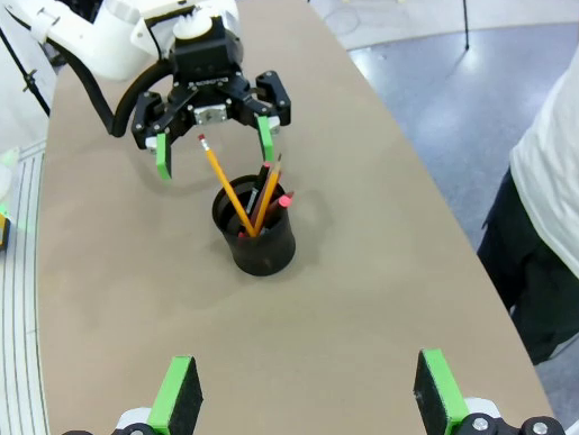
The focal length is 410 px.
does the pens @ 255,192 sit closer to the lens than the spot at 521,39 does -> Yes.
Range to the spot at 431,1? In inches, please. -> 99.7 inches.
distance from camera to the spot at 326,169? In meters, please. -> 0.577 meters.
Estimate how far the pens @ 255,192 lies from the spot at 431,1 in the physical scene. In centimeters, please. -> 279.3 centimeters.
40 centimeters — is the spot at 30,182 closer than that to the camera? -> No.
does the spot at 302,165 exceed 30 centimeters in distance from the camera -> Yes.
